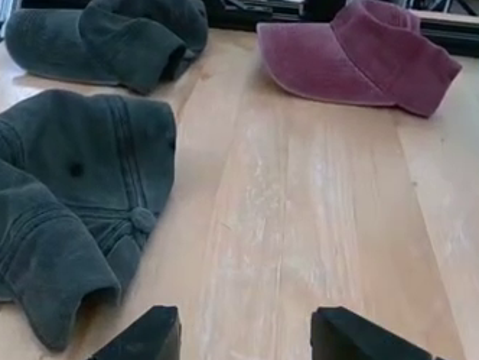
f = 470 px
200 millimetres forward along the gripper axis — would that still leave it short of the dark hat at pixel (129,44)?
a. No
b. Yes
b.
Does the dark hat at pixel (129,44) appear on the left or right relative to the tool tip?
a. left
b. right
a.
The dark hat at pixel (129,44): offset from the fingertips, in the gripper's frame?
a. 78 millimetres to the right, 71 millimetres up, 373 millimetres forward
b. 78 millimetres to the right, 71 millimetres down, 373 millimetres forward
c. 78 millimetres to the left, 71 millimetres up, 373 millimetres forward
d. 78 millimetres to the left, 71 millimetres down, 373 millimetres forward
c.
